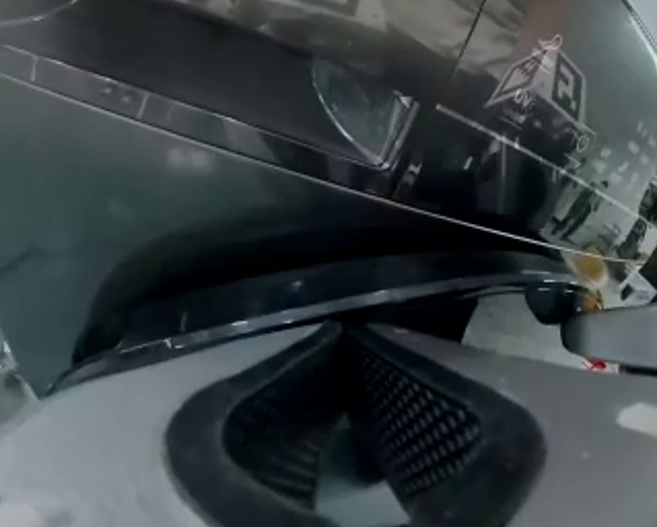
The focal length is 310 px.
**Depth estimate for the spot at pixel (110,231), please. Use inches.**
4.6 in.

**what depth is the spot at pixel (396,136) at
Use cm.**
10.4 cm.

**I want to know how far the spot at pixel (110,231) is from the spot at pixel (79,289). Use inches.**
1.9 in.

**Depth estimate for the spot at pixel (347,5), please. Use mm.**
72 mm.

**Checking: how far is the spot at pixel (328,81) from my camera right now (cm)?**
8.8 cm.

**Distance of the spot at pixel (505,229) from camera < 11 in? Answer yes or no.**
Yes.

